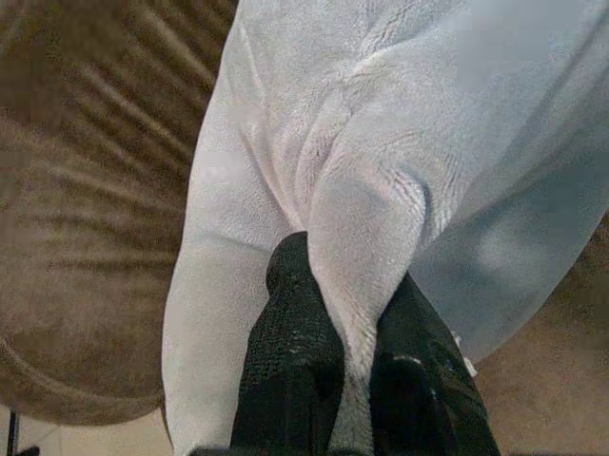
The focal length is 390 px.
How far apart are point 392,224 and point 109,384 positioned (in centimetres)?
50.9

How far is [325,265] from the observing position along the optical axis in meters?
0.07

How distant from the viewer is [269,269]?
0.242ft

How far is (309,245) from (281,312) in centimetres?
1.4

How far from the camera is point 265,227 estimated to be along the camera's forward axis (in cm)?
11.4

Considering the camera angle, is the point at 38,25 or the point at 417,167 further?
the point at 38,25

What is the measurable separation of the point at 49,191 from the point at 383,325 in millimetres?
518

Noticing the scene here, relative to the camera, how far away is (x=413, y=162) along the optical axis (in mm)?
64

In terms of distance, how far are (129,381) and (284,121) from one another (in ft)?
1.61

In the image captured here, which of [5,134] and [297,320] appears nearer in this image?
[297,320]

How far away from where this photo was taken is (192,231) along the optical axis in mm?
128

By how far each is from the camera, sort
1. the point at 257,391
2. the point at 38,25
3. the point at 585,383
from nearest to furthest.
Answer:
1. the point at 257,391
2. the point at 585,383
3. the point at 38,25

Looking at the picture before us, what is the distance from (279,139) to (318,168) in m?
0.02

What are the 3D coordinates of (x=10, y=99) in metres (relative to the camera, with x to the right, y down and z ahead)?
(-0.346, -0.150, 0.448)

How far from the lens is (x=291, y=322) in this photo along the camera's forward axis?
0.198 feet

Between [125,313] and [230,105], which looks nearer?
[230,105]

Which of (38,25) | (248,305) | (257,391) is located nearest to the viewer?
(257,391)

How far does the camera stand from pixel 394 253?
0.202ft

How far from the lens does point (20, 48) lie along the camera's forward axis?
17.34 inches

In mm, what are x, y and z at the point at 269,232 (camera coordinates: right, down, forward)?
(-11, 1, 113)

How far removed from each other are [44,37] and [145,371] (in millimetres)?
416

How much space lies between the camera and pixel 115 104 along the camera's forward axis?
0.47 metres

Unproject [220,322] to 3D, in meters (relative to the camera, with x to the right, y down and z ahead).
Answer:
(-0.024, 0.026, 0.106)
